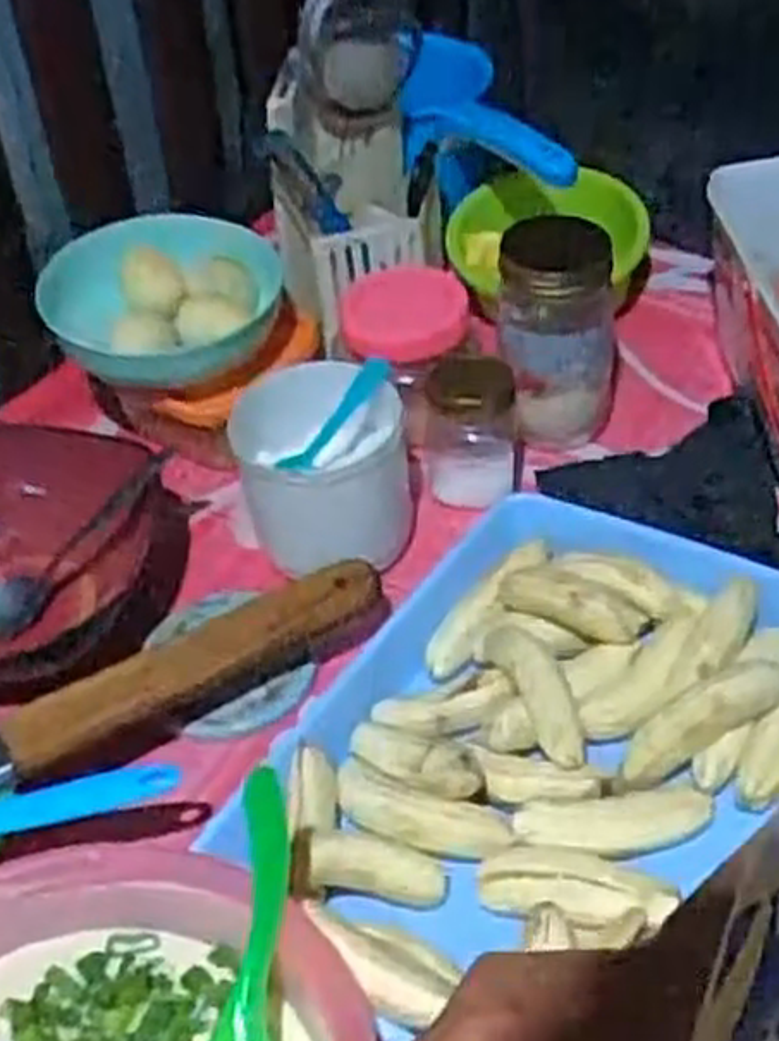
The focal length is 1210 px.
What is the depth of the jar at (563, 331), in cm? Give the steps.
Edge pixels: (557, 215), (557, 449)
Actual size ≈ 15.2 cm
Size in the image = 449 - 215 = 234 px
Depth = focal length · actual size / size in the image = 1210 · 15.2 / 234 = 78.6 cm
